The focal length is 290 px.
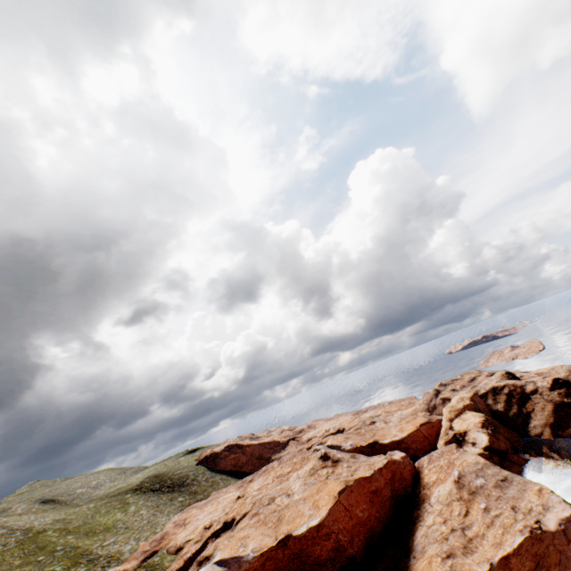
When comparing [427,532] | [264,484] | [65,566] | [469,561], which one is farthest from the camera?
[264,484]

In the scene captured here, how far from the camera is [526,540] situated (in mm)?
26750

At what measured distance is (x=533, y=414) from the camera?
5809 cm

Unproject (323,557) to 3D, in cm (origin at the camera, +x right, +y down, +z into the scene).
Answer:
(481, 3449, 3625)

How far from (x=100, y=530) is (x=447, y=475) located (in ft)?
210

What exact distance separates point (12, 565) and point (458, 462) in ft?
241

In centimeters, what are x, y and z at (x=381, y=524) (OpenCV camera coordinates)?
(1407, 3500, 4188)

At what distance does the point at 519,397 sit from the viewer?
60.8 m

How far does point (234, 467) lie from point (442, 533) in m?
57.6

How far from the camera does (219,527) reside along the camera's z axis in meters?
45.1

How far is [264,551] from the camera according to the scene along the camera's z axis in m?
34.8

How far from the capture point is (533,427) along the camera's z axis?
57.8 m

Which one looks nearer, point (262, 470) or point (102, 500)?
point (262, 470)

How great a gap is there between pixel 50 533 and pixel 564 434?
325 feet

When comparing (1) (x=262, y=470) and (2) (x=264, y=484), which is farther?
(1) (x=262, y=470)

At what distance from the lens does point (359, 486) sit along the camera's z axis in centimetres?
4169

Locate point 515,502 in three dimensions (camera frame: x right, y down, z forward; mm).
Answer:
(26278, 24849, 32656)

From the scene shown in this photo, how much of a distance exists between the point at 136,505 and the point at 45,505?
35.7m

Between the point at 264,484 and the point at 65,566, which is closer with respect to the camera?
the point at 65,566

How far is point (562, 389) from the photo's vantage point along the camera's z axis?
54594mm

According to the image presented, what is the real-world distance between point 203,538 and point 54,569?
2389 centimetres

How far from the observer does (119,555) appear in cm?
4697

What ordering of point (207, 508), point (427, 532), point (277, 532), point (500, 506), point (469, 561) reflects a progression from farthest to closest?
point (207, 508) > point (277, 532) > point (427, 532) > point (500, 506) > point (469, 561)
